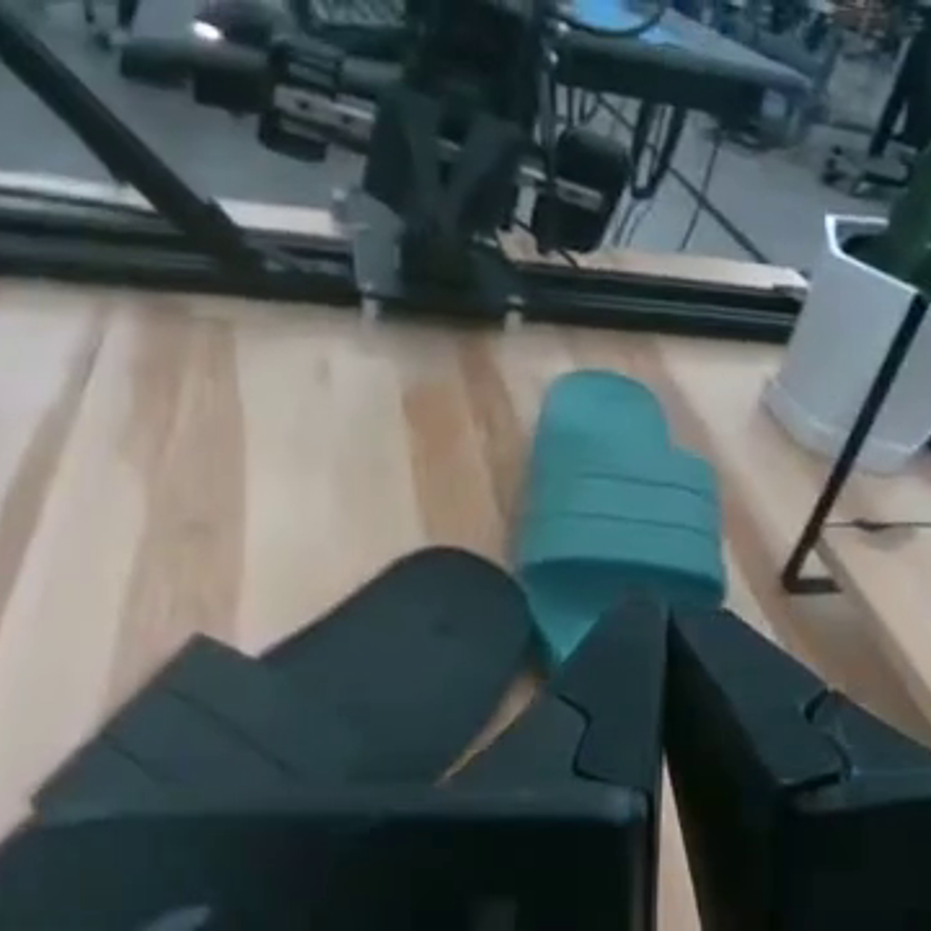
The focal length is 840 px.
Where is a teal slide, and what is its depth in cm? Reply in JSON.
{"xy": [619, 495], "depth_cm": 40.9}
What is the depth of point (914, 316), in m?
0.396
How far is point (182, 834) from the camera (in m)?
0.035
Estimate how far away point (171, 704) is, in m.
0.263
